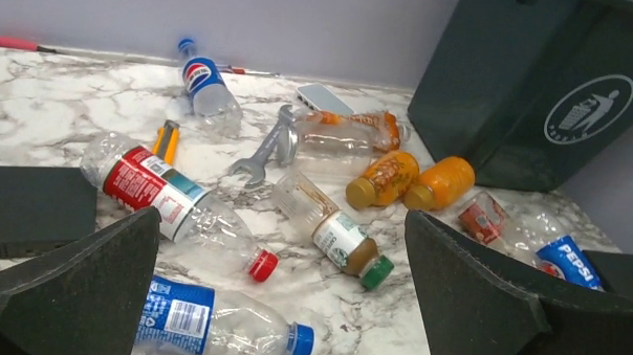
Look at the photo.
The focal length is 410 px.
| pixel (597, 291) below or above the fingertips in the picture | below |
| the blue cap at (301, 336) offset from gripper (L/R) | 7 mm to the right |
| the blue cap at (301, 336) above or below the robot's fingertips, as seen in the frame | below |
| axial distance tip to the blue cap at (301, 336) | 38 mm |
